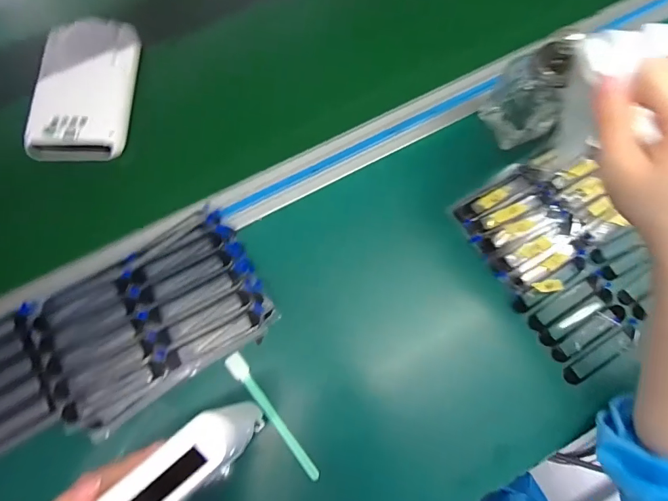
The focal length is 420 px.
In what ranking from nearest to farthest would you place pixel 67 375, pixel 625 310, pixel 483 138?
1. pixel 67 375
2. pixel 625 310
3. pixel 483 138

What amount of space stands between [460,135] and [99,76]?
0.375 metres

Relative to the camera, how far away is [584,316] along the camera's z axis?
38.3cm

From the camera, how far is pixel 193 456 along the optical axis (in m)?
0.207

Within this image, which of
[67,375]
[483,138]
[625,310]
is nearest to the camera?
[67,375]

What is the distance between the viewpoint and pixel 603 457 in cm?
31.9

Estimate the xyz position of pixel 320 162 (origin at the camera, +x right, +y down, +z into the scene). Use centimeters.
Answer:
(-1.4, -9.0, 42.3)

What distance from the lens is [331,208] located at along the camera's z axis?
1.557 feet

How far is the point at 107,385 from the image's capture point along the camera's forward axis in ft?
1.046

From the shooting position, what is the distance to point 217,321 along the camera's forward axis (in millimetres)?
336

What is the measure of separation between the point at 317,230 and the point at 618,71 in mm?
307

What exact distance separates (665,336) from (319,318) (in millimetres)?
307

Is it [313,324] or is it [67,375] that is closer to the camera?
[67,375]

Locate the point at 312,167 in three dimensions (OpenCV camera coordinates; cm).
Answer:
(-2.3, -8.4, 42.1)

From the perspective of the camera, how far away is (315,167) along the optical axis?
42.2cm

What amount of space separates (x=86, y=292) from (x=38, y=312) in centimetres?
4.2

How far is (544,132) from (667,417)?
25.6 centimetres

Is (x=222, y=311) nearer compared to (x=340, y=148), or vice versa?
(x=222, y=311)

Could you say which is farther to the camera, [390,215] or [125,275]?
[390,215]

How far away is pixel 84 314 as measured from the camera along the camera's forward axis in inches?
12.94

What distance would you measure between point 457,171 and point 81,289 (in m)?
0.382

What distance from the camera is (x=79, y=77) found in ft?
1.351

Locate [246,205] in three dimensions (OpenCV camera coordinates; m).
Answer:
(-0.084, -0.044, 0.395)
